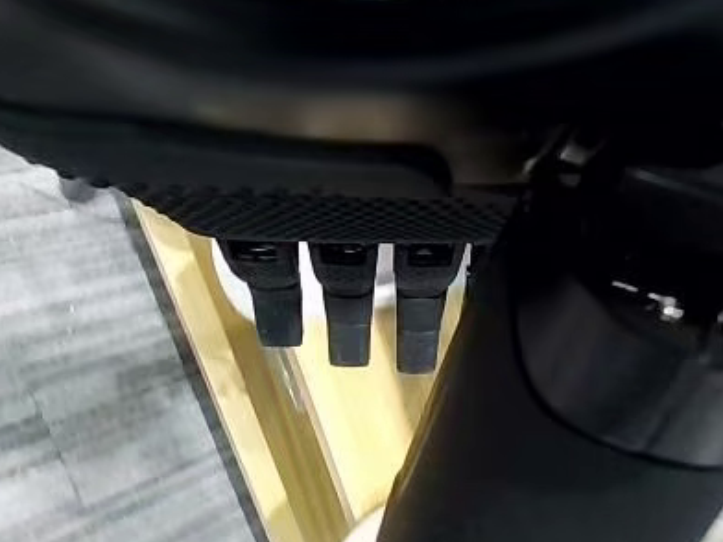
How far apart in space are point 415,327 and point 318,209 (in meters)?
0.079

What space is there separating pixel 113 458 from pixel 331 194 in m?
0.589

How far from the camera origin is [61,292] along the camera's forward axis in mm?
568

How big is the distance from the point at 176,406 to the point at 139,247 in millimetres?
171

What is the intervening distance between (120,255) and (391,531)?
58.9 cm

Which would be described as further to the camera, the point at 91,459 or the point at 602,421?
the point at 91,459

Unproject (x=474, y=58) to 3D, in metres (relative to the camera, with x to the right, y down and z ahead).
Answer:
(0.009, -0.017, 0.047)

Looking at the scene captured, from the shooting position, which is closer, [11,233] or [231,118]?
[231,118]

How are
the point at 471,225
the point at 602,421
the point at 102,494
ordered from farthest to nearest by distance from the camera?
the point at 102,494 > the point at 471,225 > the point at 602,421

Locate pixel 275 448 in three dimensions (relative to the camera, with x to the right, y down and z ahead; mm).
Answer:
(-86, 179, 549)

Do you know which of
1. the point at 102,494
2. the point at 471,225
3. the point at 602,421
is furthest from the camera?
the point at 102,494

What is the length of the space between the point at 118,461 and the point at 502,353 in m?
0.606

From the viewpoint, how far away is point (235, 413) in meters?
0.567

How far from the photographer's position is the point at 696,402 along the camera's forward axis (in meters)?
0.045

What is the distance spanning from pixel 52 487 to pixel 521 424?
0.605 metres

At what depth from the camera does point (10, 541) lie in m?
0.507

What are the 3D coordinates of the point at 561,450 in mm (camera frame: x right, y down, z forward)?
(19, 17, 50)

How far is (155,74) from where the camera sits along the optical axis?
5.2 cm

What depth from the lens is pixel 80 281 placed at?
0.577m

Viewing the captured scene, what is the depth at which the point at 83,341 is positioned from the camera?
0.570m

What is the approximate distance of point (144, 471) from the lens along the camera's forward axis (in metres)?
0.577

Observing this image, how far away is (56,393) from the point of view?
550 millimetres

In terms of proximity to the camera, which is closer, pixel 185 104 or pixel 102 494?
pixel 185 104
